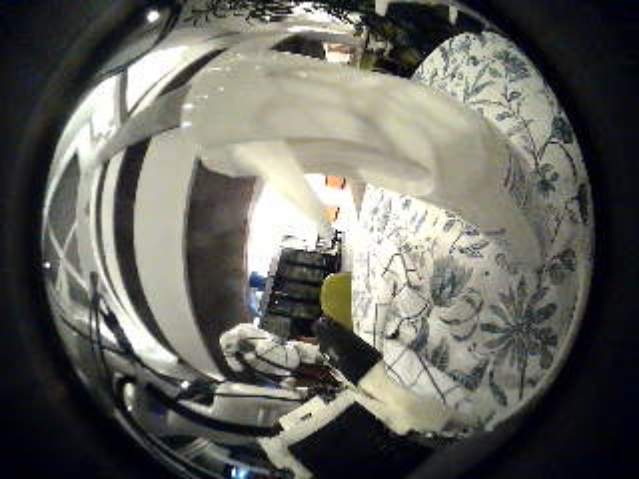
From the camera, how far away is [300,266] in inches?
170.43

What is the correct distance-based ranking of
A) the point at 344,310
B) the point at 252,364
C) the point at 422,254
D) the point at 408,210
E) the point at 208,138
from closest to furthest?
the point at 208,138 → the point at 422,254 → the point at 408,210 → the point at 252,364 → the point at 344,310

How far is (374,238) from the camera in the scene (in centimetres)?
51.2

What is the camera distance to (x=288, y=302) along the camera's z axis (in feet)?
12.60

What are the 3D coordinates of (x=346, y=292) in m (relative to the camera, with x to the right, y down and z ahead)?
(0.232, 0.454, 1.162)

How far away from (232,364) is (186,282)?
1694 mm

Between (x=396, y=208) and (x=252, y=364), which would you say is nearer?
(x=396, y=208)

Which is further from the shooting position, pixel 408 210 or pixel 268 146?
pixel 408 210

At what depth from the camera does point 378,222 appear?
1.639 ft

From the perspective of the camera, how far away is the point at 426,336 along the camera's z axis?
19.0 cm

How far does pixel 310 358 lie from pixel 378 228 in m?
0.65

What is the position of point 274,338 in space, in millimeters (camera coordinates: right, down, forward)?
(-206, 493, 628)

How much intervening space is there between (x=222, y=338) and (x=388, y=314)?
677 mm

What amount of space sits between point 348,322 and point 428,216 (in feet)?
3.71

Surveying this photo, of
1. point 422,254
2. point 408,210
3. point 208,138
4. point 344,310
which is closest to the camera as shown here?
point 208,138

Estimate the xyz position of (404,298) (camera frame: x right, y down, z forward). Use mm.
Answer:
(155, 111, 236)

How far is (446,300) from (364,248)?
425 mm

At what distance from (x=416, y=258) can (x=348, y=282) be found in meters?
0.94

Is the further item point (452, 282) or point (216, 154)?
point (452, 282)

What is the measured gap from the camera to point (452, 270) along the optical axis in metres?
0.18

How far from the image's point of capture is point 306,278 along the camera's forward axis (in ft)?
13.79

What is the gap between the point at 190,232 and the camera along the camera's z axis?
1534 millimetres

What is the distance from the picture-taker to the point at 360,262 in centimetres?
61.2
